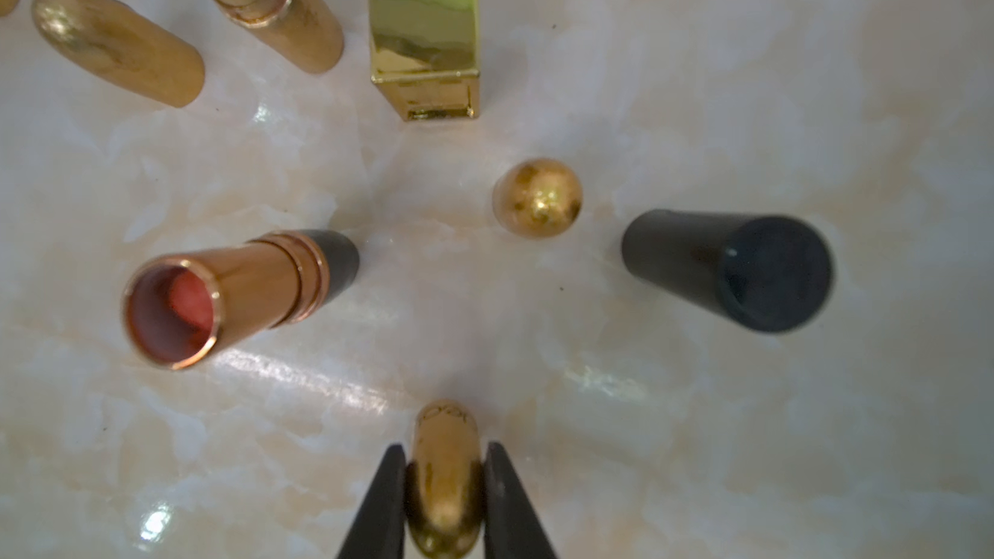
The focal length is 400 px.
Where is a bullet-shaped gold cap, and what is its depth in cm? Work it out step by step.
Pixel: (90, 26)
Edge pixels: (101, 77), (134, 10)
Size in pixels = √((134 - 101)² + (77 - 10)²) = 75 px
True size ≈ 1.8 cm
Depth = focal length · true size / size in pixels = 400 · 1.8 / 75 = 9.6 cm
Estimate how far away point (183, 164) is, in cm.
12.7
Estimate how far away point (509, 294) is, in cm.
12.1
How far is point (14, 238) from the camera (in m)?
0.13
